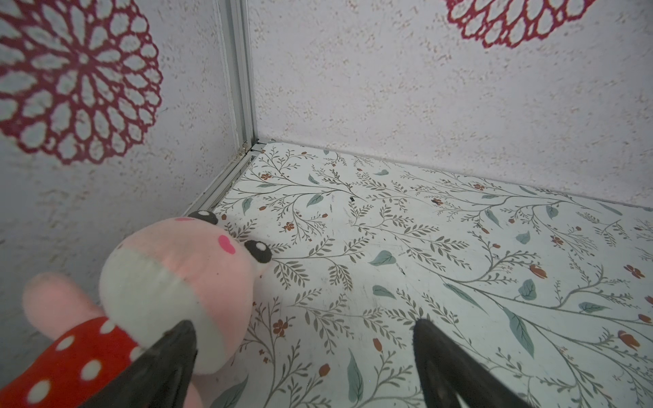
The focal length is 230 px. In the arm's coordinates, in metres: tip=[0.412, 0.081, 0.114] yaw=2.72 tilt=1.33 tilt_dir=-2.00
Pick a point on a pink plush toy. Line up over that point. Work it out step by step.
Pink plush toy: at (180, 271)
Where the gripper would land: (302, 401)
Gap right in the picture ≈ -0.077 m
Gap up in the picture ≈ 0.045 m
Picture right, in the arm's axes = (cos(yaw), sin(yaw)) = (cos(2.72), sin(2.72)) = (-0.912, 0.409)
Picture up, in the arm's axes = (-sin(yaw), cos(yaw)) = (-0.409, -0.912)
Move = gap right * picture right + gap up * picture up = -0.077 * (-0.912, 0.409) + 0.045 * (-0.409, -0.912) = (0.052, -0.073) m
Goal = tip + move = (0.412, 0.081) + (0.052, -0.073) = (0.464, 0.008) m
Distance to move = sqrt(0.052^2 + (-0.073)^2) = 0.090 m
Lined up to begin with (within 0.02 m)? 0.090 >= 0.02, so no
